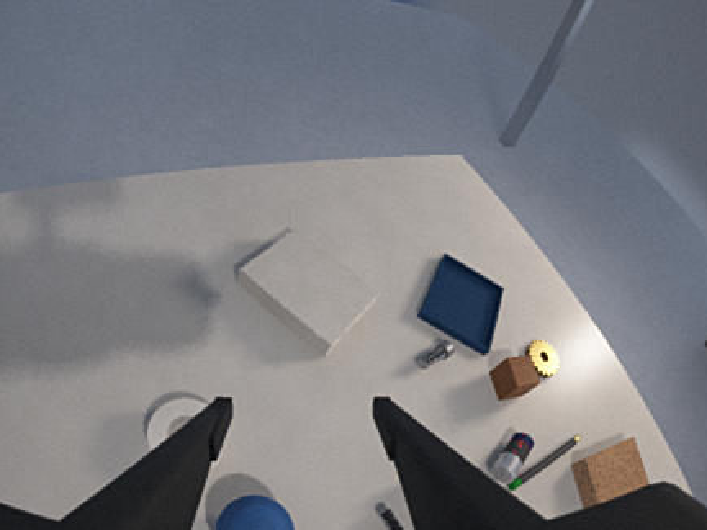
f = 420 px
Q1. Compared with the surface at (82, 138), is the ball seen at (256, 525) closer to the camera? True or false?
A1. true

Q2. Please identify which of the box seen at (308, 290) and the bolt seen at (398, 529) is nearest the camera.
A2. bolt

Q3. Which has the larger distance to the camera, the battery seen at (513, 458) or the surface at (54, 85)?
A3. surface at (54, 85)

